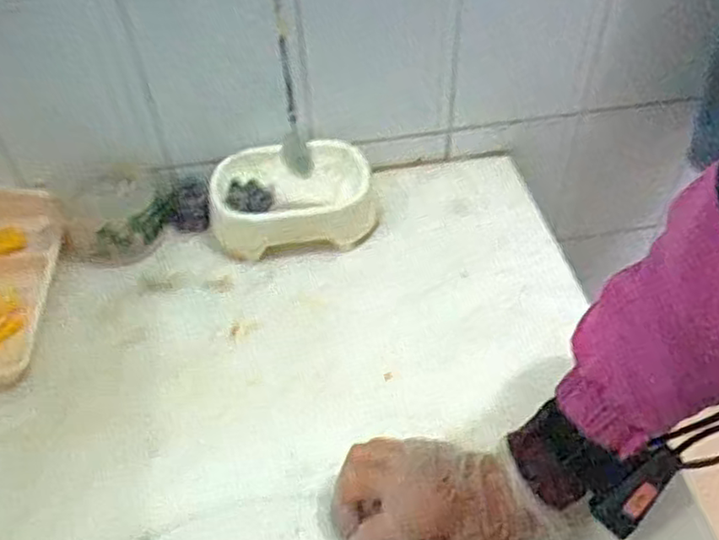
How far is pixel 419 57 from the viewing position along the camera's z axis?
72.5 cm

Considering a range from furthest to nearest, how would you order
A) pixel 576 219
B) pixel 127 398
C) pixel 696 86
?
pixel 576 219
pixel 696 86
pixel 127 398

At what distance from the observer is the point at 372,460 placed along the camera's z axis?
17.80 inches

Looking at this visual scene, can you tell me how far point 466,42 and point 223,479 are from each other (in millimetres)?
469

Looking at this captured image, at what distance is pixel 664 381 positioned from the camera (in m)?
0.382

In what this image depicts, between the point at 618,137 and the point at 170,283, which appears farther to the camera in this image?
the point at 618,137

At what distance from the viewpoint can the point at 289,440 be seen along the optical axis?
53.0 cm

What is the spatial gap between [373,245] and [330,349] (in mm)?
128

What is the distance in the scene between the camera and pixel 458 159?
0.755 metres

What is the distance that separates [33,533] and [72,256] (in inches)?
10.23

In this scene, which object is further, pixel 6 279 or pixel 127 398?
pixel 6 279

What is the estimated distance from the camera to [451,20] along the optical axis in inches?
25.53

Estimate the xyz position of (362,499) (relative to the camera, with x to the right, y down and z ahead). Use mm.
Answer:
(2, 150, 438)

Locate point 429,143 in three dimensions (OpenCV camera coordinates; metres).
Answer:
(0.076, -0.138, 0.733)

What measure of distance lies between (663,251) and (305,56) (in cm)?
42.5

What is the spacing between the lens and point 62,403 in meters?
0.560

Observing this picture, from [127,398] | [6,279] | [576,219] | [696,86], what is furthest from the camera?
[576,219]

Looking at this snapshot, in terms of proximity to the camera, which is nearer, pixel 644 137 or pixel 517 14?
pixel 517 14

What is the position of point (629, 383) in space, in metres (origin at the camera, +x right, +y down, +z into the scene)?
(0.159, 0.067, 0.397)

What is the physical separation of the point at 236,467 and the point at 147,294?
210 millimetres

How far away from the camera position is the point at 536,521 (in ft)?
1.419

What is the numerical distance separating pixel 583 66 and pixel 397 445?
0.453 m

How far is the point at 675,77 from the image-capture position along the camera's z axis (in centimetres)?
74.3
